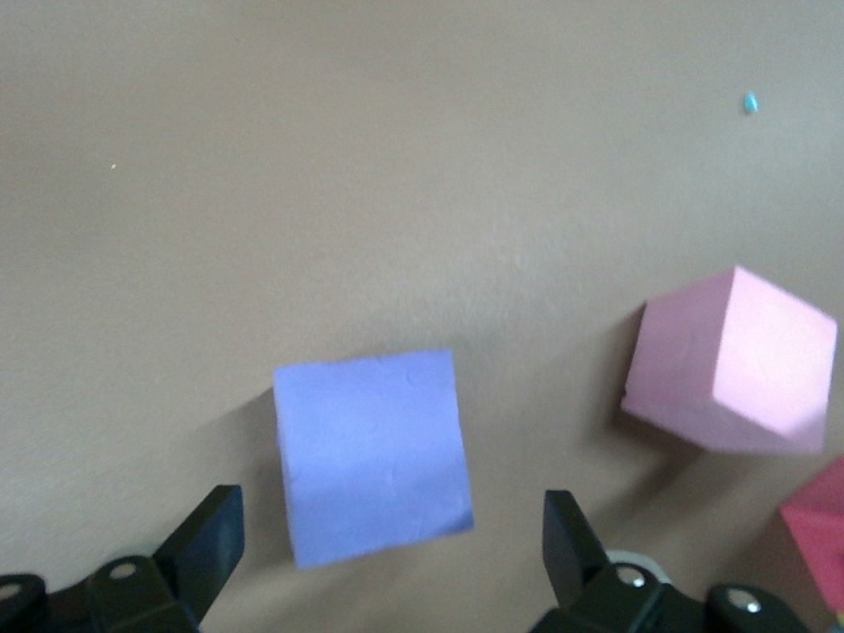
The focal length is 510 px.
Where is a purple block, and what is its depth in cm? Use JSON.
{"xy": [371, 442], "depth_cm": 16.4}
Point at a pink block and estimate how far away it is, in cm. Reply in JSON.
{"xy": [731, 369], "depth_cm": 21.1}
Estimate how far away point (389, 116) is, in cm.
25.6
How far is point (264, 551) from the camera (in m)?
0.203
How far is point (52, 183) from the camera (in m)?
0.207
